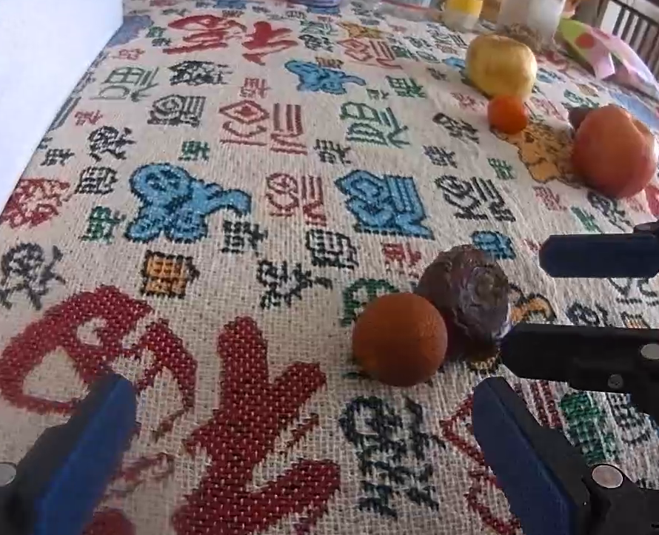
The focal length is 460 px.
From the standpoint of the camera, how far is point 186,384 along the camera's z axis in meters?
0.14

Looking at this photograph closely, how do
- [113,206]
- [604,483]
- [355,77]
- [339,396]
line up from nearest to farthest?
[604,483], [339,396], [113,206], [355,77]

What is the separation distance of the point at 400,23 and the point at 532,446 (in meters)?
0.51

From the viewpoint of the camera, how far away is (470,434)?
14.9cm

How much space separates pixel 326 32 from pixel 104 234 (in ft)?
1.08

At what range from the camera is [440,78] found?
367 mm

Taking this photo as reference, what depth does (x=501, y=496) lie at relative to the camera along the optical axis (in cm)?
13.4

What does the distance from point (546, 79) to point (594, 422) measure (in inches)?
16.76

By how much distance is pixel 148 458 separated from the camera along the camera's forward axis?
12.4 cm

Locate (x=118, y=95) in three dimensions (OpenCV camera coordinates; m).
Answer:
(-0.141, -0.115, 0.268)

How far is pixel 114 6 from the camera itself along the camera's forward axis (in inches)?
12.94

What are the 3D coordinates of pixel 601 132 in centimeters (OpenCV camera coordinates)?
(18.8, -9.0, 26.3)

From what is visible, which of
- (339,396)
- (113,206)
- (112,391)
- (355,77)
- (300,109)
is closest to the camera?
(112,391)

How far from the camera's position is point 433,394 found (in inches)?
6.23

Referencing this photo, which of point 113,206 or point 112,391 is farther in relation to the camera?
point 113,206

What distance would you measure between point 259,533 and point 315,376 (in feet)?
0.19

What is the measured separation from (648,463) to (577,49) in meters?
0.57

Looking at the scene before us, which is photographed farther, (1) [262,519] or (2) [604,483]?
(1) [262,519]

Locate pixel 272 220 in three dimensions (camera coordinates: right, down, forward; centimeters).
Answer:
(-2.6, -2.1, 20.6)

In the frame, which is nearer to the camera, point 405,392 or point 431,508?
point 431,508

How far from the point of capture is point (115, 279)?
167mm

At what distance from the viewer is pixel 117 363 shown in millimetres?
144

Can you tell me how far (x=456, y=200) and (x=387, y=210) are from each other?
4.5 cm
